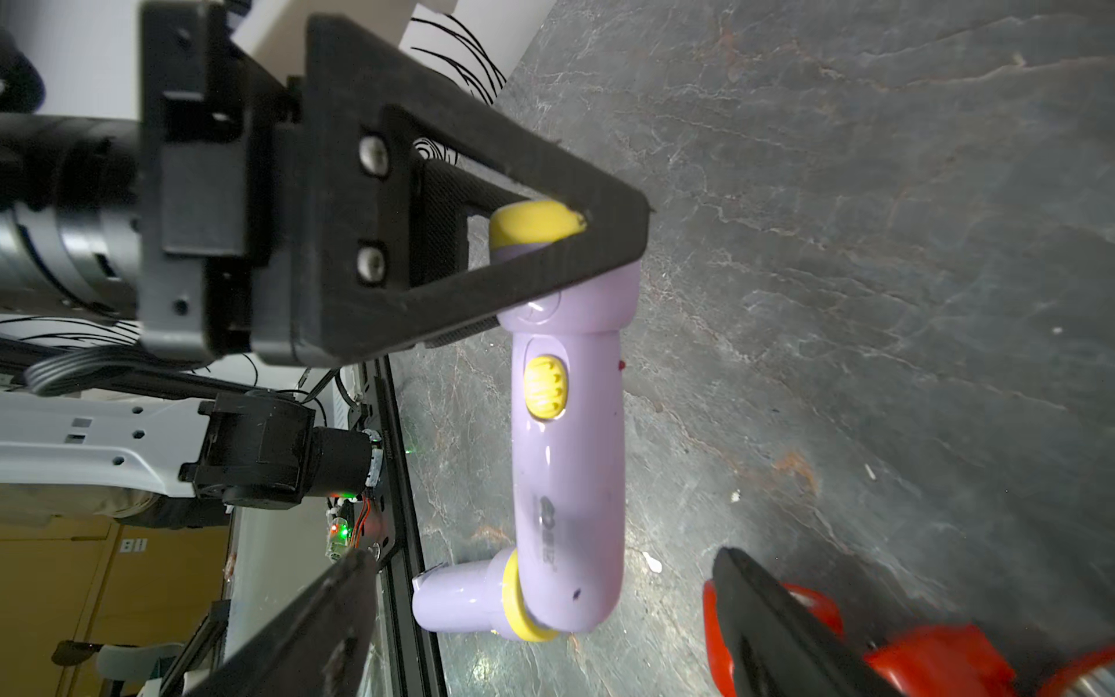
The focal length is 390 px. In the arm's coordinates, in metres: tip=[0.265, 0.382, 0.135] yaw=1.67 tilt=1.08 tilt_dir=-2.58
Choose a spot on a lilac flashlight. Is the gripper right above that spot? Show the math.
Lilac flashlight: pixel (568, 452)
Where the gripper would land: (609, 566)
Offset right in the picture ≈ 0.002 m
Offset up in the picture ≈ 0.027 m
Picture right, in the arm's axes = (cos(yaw), sin(yaw)) = (cos(1.67), sin(1.67)) = (-0.099, 0.995)
Picture up, in the arm's axes = (-sin(yaw), cos(yaw)) = (-0.995, -0.099)
Move = offset right · picture right + offset up · picture up = 0.002 · (-0.099, 0.995) + 0.027 · (-0.995, -0.099) = (-0.027, -0.001) m
New position = tip + move = (0.265, 0.382) + (-0.027, -0.001) = (0.238, 0.381) m
Length of the move = √((-0.027)² + (-0.001)²) = 0.027 m
Lined up (within 0.02 m)? 0.027 ≥ 0.02, so no
